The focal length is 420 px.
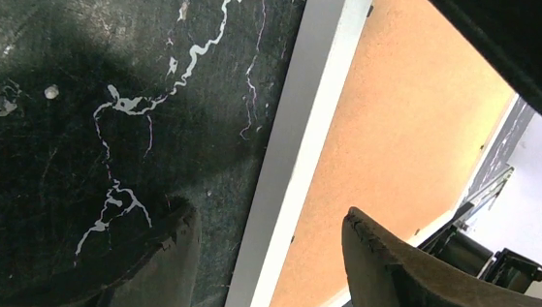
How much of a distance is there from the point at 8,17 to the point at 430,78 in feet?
0.662

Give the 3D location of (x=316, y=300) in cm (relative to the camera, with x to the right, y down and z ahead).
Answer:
(2.9, 9.5, 26.6)

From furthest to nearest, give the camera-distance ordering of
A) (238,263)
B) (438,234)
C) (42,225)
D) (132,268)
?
(438,234)
(238,263)
(42,225)
(132,268)

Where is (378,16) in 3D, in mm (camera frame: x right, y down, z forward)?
(41, -52, 161)

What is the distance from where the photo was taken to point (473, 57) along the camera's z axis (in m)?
0.264

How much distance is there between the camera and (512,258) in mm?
479

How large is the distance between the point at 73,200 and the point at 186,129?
0.038 m

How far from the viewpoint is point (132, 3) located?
9.7cm

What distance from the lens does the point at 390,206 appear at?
28.4cm

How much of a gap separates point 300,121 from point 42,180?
84 mm

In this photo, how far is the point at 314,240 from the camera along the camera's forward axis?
0.220 meters

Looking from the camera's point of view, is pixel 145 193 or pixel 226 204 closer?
pixel 145 193

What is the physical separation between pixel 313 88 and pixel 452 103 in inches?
6.58

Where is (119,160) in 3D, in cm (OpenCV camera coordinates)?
(-4.2, 0.2, 11.6)

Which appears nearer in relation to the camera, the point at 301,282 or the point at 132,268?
the point at 132,268

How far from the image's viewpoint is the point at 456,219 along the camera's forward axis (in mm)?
539

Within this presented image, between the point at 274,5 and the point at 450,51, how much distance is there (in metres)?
0.140

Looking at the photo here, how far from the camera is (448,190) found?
39.3 centimetres

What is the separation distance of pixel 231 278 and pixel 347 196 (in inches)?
2.94

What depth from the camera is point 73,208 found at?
0.370 feet

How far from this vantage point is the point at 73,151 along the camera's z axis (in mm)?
105

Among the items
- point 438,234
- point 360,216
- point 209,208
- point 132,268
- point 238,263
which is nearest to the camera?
point 132,268
